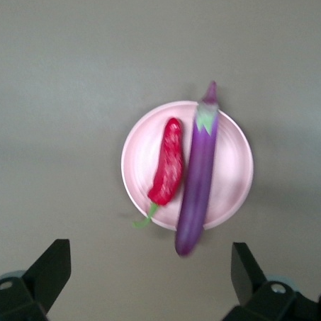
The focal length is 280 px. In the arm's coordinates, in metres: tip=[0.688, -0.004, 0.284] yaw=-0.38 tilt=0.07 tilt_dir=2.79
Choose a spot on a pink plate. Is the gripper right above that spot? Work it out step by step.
Pink plate: at (234, 159)
Going straight down, the gripper lands at: (174, 181)
Offset right in the image ~ 0.092 m
Offset up in the image ~ 0.029 m
Image right, in the arm's axes = (cos(yaw), sin(yaw)) = (cos(-0.38), sin(-0.38)) = (0.929, -0.371)
Image up, in the arm's axes = (-sin(yaw), cos(yaw)) = (0.371, 0.929)
Move = offset right * image right + offset up * image up = 0.092 * (0.929, -0.371) + 0.029 * (0.371, 0.929) = (0.096, -0.007) m
Target = tip + move = (0.688, -0.004) + (0.096, -0.007) = (0.784, -0.011) m
Distance to move = sqrt(0.096**2 + (-0.007)**2) = 0.096 m
Lined up (within 0.02 m)? 0.096 >= 0.02, so no
